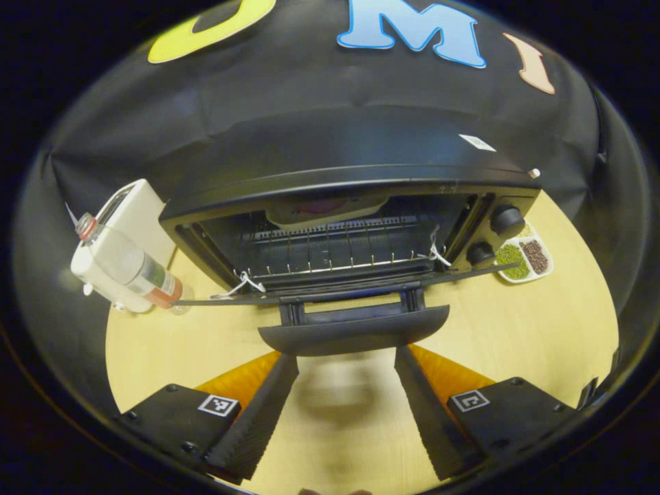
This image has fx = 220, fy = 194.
Prompt: Camera-wise, the surface at [344, 370] or the black electric oven at [347, 171], which is closer?
Response: The black electric oven at [347, 171] is the nearer one.

Prompt: How far away from the viewer does the surface at [327, 331] sit? Roughly is fine.
Response: The surface at [327, 331] sits about 103 mm away.

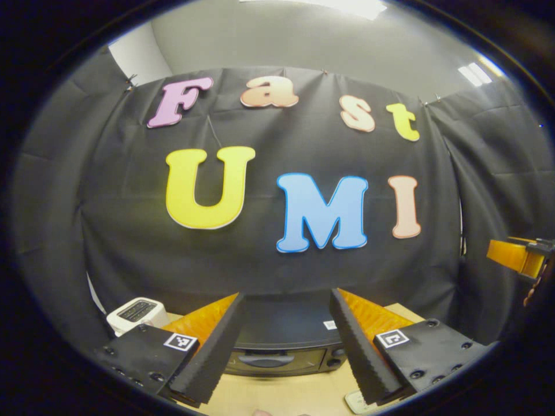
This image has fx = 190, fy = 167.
Prompt: Camera-wise, the surface at [336, 277] or the black electric oven at [284, 341], which is closer?
Response: The black electric oven at [284, 341] is the nearer one.

Prompt: How far away from the viewer does the surface at [254, 85] sit? Roughly is fine.
Response: The surface at [254, 85] sits about 706 mm away.

